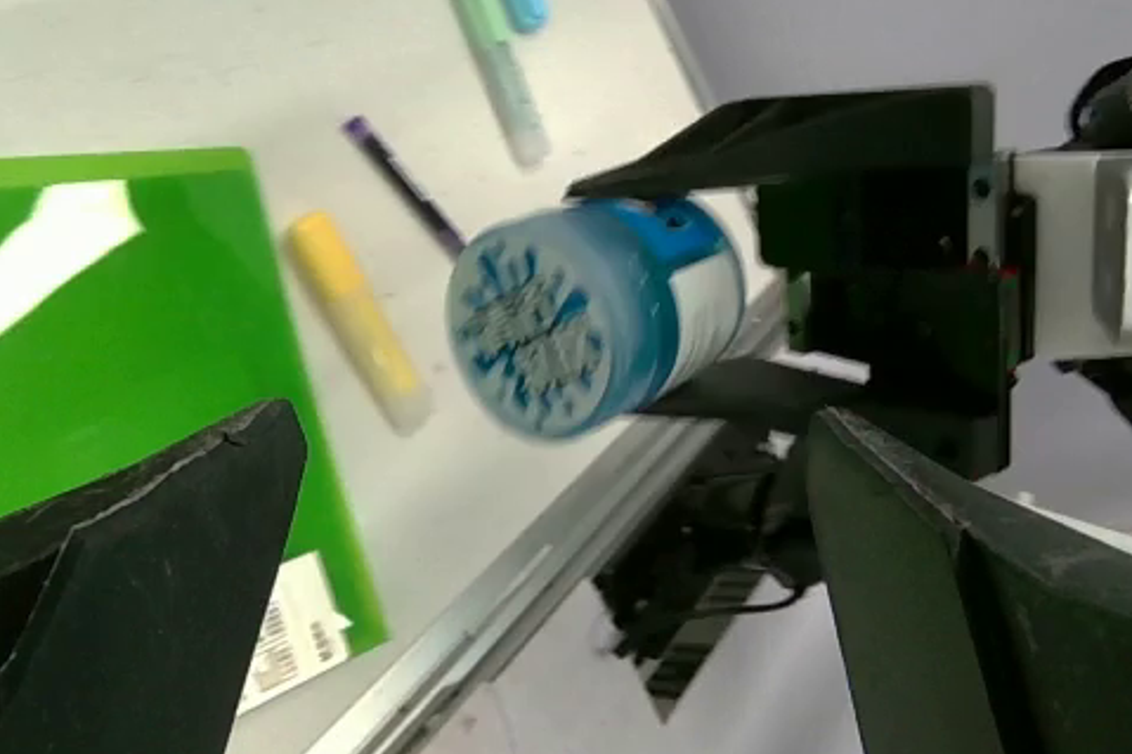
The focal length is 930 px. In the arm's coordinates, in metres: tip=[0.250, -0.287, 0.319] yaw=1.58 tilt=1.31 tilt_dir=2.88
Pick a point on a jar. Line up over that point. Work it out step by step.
Jar: pixel (589, 315)
Spot straight below the gripper: (17, 534)
Gap right in the picture ≈ 0.064 m
Gap up in the picture ≈ 0.046 m
Picture right, in the arm's axes = (cos(yaw), sin(yaw)) = (cos(1.58), sin(1.58)) = (-0.009, 1.000)
Picture up, in the arm's axes = (-sin(yaw), cos(yaw)) = (-1.000, -0.009)
Move = gap right × picture right + gap up × picture up = 0.064 × (-0.009, 1.000) + 0.046 × (-1.000, -0.009) = (-0.047, 0.064) m
Target = tip + move = (0.250, -0.287) + (-0.047, 0.064) = (0.203, -0.223) m
Distance to move = √((-0.047)² + 0.064²) = 0.079 m
Already lined up (within 0.02 m)? 0.079 ≥ 0.02, so no
